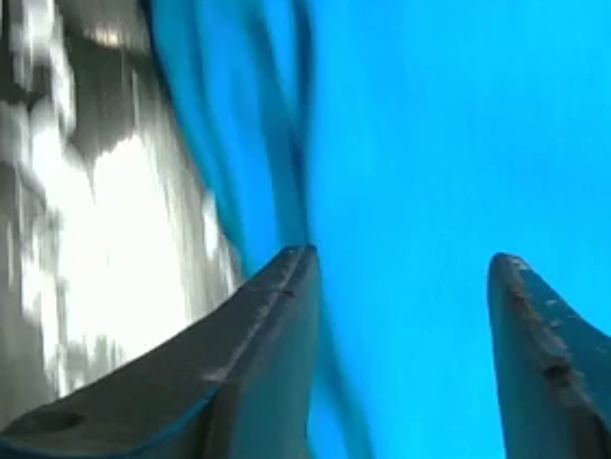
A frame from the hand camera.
**Question:** From where this photo was taken, how far away is point column 94, row 188 (centimetres)? Reply in plain English.
**Answer:** 21.6 cm, roughly.

**Question:** Along the camera's viewing axis, how much farther is point column 183, row 201 than point column 512, row 299 (centimetres)? Reply in plain English.
**Answer:** 10.8 cm, approximately.

**Question:** Depth to point column 111, row 164, please. Report lengths in centimetres. Reply in plain English.
**Answer:** About 21.6 cm from the camera.

**Question:** What depth would a depth sensor at the camera report for point column 383, row 403 (centimetres)? Reply in plain English.
**Answer:** About 24.3 cm.

